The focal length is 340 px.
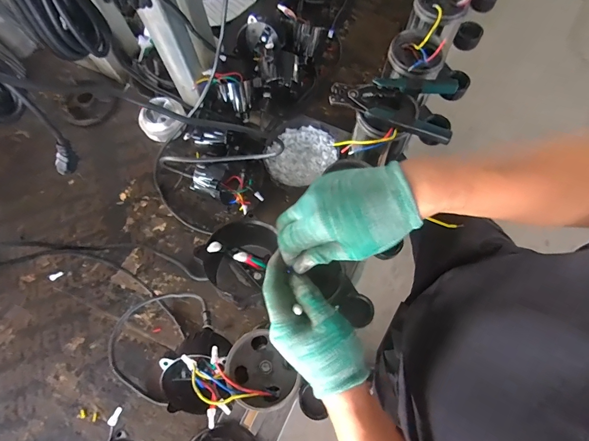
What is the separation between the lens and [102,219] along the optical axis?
26.66 inches

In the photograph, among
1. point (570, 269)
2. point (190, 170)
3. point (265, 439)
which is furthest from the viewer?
point (190, 170)

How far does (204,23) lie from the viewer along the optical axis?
605 millimetres

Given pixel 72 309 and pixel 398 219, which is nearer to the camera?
pixel 398 219

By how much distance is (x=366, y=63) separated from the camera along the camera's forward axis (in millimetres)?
778

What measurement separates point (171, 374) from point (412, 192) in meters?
0.402

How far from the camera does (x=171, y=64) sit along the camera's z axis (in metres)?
0.597

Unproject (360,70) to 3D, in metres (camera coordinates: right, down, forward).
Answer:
(0.150, -0.345, 0.771)

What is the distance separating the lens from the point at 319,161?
64.6 cm

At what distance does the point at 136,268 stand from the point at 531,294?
2.008ft

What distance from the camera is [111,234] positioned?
669 mm

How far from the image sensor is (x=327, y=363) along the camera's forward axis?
313 mm

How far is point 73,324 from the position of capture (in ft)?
2.010

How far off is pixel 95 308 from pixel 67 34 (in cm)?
45.5

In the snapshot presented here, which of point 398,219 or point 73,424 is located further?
point 73,424

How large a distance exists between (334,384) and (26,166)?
0.758 meters

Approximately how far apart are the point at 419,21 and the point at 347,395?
0.611 meters

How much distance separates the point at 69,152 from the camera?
403mm

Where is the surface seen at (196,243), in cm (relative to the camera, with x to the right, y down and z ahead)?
(-18.9, 4.4, 64.5)

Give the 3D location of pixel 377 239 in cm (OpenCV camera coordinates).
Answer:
(7.3, 1.7, 29.9)

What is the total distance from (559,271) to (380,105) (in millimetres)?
319

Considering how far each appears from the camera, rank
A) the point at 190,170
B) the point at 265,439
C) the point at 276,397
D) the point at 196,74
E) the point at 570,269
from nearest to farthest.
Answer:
the point at 570,269 → the point at 276,397 → the point at 265,439 → the point at 196,74 → the point at 190,170

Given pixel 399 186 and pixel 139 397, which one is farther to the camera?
pixel 139 397
